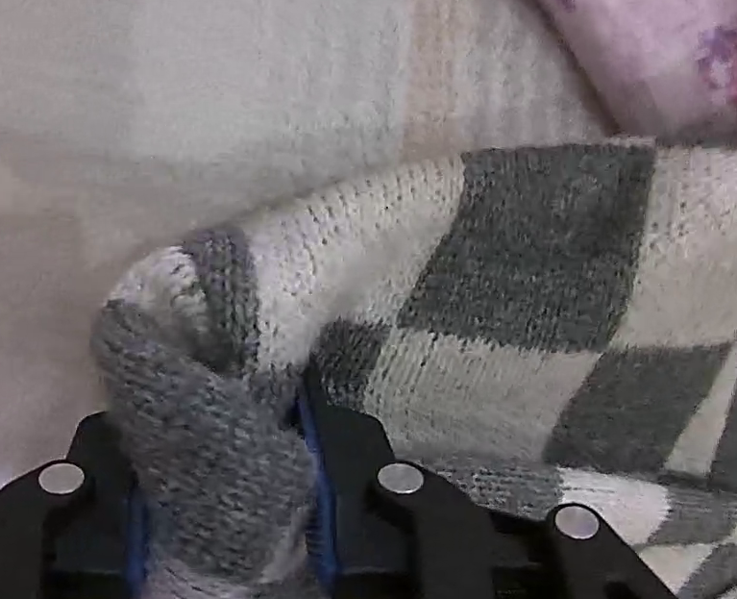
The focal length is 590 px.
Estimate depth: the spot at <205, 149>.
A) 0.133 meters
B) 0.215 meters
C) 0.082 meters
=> A) 0.133 meters
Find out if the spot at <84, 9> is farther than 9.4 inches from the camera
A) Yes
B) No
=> B) No
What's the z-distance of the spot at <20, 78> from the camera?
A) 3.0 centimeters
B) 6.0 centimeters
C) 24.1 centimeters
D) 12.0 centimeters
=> D) 12.0 centimeters
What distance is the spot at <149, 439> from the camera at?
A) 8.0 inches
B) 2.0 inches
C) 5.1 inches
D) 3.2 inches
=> D) 3.2 inches
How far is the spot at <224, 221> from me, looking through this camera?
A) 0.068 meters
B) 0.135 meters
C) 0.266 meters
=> B) 0.135 meters
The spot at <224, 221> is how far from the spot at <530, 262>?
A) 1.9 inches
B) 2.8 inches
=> B) 2.8 inches
